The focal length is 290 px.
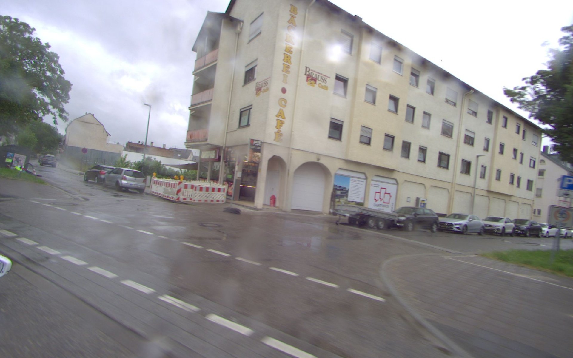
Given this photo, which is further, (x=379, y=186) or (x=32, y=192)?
(x=379, y=186)

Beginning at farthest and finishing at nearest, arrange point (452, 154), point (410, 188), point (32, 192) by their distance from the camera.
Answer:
1. point (452, 154)
2. point (410, 188)
3. point (32, 192)

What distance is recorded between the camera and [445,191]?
2695 cm

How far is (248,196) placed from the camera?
85.3ft

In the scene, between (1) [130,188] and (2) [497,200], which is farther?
(2) [497,200]

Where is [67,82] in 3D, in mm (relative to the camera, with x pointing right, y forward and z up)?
(-16802, 22507, 7683)

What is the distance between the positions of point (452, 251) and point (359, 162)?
1053 cm

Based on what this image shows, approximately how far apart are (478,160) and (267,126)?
24.2m

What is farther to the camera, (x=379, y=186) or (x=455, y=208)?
(x=455, y=208)

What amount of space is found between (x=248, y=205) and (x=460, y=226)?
1428 centimetres

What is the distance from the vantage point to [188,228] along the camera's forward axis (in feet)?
26.0

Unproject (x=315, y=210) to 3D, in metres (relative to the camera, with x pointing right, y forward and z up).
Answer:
(1.79, 18.79, -1.43)

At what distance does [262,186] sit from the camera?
648 inches

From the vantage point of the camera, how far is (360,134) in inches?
788

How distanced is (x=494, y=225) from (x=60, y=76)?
3726 centimetres

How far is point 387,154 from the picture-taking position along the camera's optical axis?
852 inches

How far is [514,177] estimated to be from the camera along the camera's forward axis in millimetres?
33967

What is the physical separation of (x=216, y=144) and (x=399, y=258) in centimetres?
1611

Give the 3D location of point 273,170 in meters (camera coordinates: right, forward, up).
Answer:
(-0.91, 18.48, 1.01)

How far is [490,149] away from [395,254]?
2944 centimetres

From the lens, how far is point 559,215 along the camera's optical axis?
1311cm

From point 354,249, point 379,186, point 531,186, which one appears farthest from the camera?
point 531,186

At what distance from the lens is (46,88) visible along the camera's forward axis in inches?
897
